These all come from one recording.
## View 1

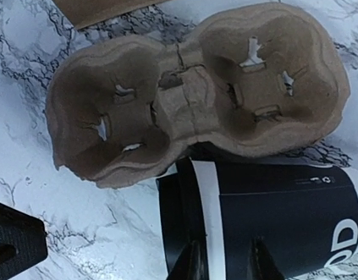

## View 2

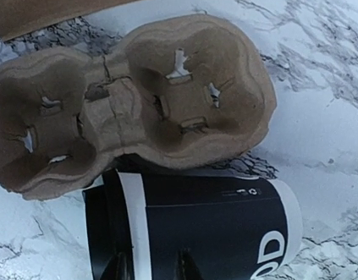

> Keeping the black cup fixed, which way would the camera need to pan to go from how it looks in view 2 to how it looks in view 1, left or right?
left
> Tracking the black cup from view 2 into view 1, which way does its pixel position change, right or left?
right
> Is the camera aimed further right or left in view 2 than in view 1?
right
